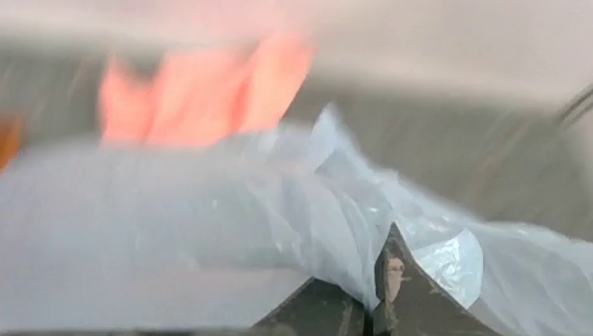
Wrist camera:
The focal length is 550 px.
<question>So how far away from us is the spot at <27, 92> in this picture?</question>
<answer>about 68.0 centimeters</answer>
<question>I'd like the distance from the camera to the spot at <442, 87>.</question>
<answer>about 89.2 centimeters</answer>
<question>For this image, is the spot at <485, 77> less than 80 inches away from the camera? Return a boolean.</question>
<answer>true</answer>
